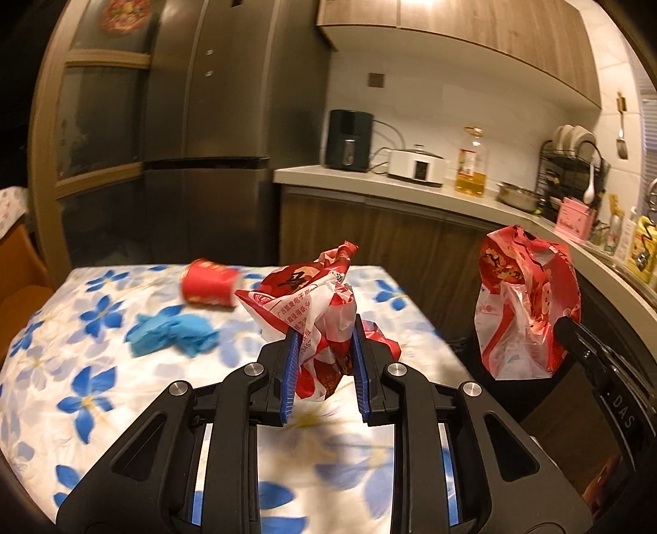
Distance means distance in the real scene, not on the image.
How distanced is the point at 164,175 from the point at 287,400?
1.149 meters

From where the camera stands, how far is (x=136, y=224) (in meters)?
1.043

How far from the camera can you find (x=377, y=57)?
1032 mm

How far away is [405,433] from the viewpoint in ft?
0.165

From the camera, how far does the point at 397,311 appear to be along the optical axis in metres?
0.421

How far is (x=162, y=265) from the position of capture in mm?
453

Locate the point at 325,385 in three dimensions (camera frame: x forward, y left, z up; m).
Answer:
(0.114, 0.000, -0.062)

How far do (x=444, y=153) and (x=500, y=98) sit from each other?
1.739ft

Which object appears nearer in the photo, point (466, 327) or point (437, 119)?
point (466, 327)

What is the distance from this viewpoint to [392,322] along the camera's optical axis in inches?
15.33

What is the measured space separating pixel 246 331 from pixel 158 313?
147mm

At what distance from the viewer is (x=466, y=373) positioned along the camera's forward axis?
29.0cm

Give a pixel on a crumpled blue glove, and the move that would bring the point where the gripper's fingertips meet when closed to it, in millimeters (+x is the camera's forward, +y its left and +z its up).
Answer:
[173,333], offset (119, 182, -51)

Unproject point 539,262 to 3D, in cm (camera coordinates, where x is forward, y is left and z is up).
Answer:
(14.6, -17.1, -0.1)

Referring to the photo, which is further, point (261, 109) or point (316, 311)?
point (261, 109)

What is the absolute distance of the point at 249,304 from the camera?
114mm

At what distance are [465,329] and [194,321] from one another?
1.039m

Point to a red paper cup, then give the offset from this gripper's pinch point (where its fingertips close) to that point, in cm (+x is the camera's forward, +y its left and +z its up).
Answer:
(210, 284), offset (19.9, 16.4, 0.3)

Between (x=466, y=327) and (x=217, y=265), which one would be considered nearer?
(x=217, y=265)

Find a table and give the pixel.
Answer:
(103, 394)
